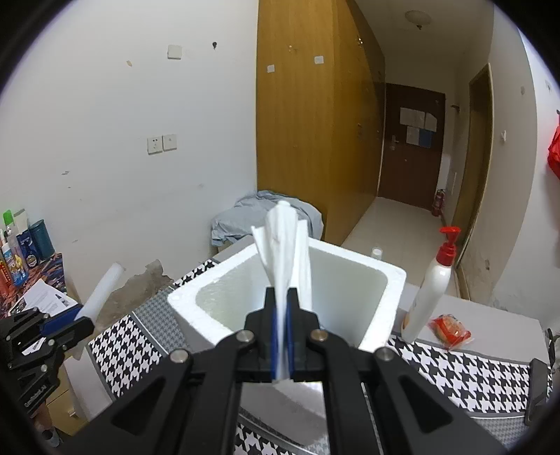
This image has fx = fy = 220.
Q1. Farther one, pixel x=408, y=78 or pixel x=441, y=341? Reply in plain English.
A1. Between pixel x=408, y=78 and pixel x=441, y=341, the more distant from the lens is pixel x=408, y=78.

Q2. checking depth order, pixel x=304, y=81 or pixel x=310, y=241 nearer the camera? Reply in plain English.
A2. From the camera's viewpoint, the closer of pixel x=304, y=81 and pixel x=310, y=241 is pixel x=310, y=241.

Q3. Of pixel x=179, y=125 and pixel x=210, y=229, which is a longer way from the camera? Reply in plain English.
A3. Ranking pixel x=179, y=125 and pixel x=210, y=229 by depth, the farther comes out as pixel x=210, y=229.

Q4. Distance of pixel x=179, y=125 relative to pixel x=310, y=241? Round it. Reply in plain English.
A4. The actual distance between pixel x=310, y=241 and pixel x=179, y=125 is close to 107 cm.

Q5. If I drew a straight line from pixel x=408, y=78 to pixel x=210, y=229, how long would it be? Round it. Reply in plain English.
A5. The 3D distance between pixel x=408, y=78 and pixel x=210, y=229 comes to 372 cm.

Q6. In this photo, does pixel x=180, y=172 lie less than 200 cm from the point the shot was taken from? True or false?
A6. True.

